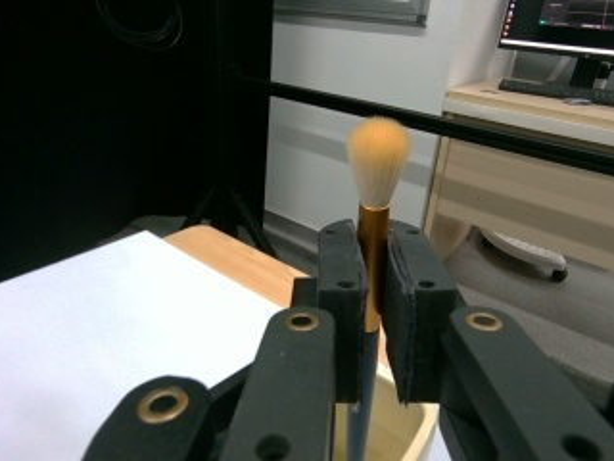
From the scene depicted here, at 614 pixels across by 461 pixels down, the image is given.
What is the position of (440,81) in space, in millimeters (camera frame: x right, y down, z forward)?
(413, -459, 1258)

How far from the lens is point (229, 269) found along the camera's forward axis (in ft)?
1.900

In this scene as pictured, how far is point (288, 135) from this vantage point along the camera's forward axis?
1758 mm

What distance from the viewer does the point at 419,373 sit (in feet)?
0.264

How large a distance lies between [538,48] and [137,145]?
1.446 meters

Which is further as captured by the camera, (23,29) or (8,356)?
(23,29)

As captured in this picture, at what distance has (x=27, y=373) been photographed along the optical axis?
0.381m

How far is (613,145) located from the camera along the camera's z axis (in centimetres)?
101.5

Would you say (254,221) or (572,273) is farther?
(572,273)

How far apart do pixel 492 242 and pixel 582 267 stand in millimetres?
417

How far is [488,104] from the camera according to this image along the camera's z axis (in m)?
1.198

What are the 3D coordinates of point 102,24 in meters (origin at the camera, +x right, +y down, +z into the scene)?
(-0.605, -0.615, 1.273)

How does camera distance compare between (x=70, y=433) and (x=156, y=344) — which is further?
(x=156, y=344)

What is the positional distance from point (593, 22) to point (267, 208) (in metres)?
1.438

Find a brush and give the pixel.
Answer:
(378, 162)

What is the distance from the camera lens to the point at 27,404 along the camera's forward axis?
0.353 meters

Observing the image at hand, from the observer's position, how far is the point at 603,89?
1479 millimetres

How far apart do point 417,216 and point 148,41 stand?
1.074 m
